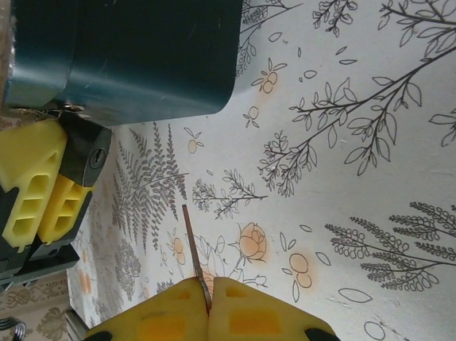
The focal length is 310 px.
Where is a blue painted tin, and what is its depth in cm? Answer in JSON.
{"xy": [130, 44], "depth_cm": 9.7}
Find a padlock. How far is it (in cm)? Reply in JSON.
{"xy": [93, 161], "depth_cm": 15.6}
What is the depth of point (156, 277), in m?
0.234
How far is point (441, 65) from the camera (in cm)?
7.6
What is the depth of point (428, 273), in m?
0.082
